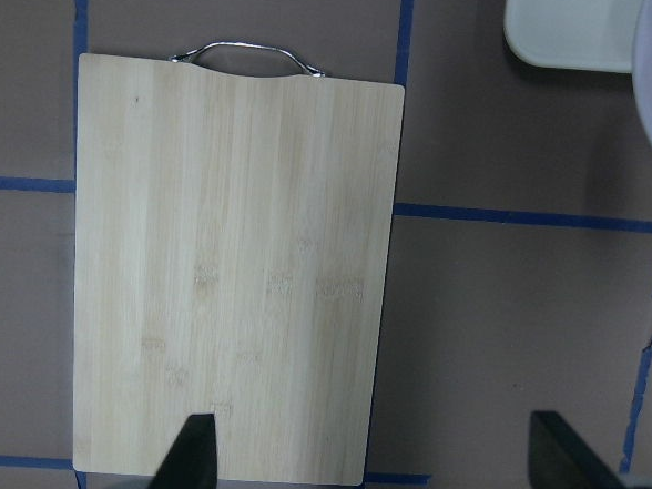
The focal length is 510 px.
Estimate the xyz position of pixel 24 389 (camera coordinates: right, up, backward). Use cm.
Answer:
(-24.8, -12.0, -42.4)

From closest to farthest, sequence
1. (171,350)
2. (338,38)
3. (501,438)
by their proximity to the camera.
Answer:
(338,38) → (171,350) → (501,438)

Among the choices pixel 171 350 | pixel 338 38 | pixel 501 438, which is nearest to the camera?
pixel 338 38

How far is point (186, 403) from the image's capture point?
42.2cm

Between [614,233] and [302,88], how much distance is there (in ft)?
0.91

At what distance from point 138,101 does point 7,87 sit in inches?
3.92

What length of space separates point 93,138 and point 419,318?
29.2 centimetres

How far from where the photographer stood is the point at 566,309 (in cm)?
42.9

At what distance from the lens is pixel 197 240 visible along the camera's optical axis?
0.40 metres

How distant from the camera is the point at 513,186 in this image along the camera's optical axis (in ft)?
1.35

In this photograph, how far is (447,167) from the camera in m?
0.41

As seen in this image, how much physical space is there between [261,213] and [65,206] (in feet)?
0.50

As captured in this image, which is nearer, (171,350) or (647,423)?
(171,350)

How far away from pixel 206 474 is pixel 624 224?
0.40m

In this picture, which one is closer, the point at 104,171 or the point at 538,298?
the point at 104,171

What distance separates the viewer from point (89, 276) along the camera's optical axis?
403mm

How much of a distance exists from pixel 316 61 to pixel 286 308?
0.635 ft

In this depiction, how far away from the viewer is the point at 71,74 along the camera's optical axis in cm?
38.5

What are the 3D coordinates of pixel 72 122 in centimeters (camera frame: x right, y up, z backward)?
(-19.2, 9.3, -39.0)

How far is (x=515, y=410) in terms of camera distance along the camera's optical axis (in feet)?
1.46

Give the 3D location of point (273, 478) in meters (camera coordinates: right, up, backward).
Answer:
(-0.045, -0.198, -0.437)

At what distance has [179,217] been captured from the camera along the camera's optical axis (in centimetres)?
39.7
